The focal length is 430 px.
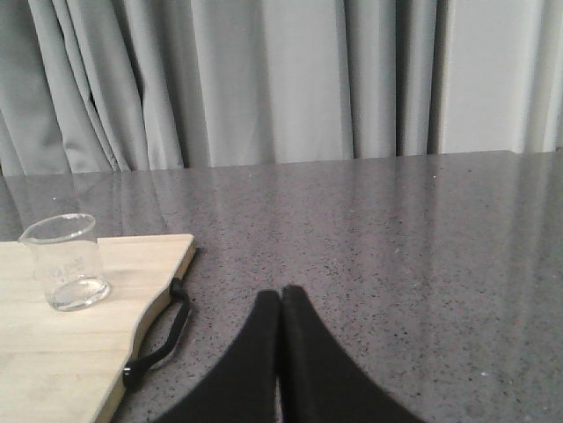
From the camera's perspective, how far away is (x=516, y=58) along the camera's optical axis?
65.9 centimetres

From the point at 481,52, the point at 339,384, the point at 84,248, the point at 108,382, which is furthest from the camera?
the point at 481,52

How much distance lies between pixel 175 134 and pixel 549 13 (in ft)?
1.956

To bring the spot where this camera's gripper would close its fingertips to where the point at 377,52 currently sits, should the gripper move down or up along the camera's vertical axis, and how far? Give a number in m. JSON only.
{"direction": "up", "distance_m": 0.264}

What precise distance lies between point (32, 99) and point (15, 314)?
0.523 m

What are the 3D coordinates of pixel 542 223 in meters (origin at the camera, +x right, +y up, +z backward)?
(0.267, -0.022, -0.451)

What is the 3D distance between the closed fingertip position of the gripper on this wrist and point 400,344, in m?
0.201

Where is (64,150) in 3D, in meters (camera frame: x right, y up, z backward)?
(-0.386, 0.091, -0.762)

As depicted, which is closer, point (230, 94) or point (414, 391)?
point (414, 391)

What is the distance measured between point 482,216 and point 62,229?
1.360ft

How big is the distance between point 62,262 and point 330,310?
19.7 centimetres

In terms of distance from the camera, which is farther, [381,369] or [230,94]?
[230,94]

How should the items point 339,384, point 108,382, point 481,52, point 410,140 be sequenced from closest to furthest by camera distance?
point 339,384 → point 108,382 → point 481,52 → point 410,140

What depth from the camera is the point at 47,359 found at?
0.273 m

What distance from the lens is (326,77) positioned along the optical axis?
2.256 ft

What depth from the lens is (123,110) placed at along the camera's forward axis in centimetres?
72.8

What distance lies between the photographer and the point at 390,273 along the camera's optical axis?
14.83 inches

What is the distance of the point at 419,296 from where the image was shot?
13.47 inches

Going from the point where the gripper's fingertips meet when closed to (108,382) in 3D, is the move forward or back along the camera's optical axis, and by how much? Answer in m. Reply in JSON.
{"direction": "forward", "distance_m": 0.133}

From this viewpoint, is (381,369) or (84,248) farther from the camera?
(84,248)

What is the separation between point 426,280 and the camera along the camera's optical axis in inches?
14.26

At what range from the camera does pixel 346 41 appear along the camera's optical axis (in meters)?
0.672

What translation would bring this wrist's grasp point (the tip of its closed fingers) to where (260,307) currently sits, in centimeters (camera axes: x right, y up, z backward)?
(-0.6, 0.7, 1.6)

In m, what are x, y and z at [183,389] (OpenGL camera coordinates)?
(-0.062, -0.114, -0.265)

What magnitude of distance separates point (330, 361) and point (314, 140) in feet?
2.189

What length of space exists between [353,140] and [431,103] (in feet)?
0.456

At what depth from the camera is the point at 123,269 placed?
380 millimetres
